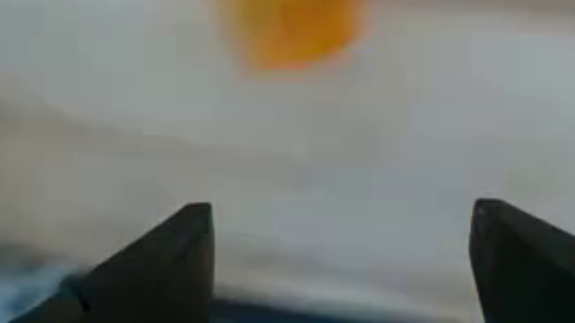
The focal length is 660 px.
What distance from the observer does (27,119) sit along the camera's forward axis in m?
0.25

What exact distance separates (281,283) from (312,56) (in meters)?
0.10

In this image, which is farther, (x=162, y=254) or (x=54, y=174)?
(x=54, y=174)

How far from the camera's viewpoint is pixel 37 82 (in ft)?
0.78

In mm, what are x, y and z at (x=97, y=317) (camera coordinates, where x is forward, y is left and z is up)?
(68, 19, -16)

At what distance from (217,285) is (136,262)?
0.629 ft

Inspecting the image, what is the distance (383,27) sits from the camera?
8.58 inches

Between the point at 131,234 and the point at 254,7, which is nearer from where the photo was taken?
the point at 254,7

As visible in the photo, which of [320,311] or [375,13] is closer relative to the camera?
[375,13]

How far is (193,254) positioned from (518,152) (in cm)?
17.3

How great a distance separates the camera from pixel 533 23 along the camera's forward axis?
8.37 inches

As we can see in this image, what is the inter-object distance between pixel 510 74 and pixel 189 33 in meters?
0.11

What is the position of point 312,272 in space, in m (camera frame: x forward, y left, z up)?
(0.263, -0.009, -0.043)

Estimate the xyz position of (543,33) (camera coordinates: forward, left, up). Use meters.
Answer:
(0.214, -0.083, 0.042)

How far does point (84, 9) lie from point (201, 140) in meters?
0.06

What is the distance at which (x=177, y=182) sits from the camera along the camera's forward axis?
251 millimetres

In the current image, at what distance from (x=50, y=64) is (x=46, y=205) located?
0.195 feet

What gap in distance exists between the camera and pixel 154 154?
24.7 centimetres

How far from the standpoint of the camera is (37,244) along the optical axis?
270 millimetres

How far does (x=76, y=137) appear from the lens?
24.7cm

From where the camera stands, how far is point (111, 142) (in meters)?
0.25

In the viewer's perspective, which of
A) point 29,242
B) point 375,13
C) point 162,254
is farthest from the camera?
point 29,242

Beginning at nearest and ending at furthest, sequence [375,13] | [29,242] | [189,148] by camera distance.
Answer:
[375,13] → [189,148] → [29,242]
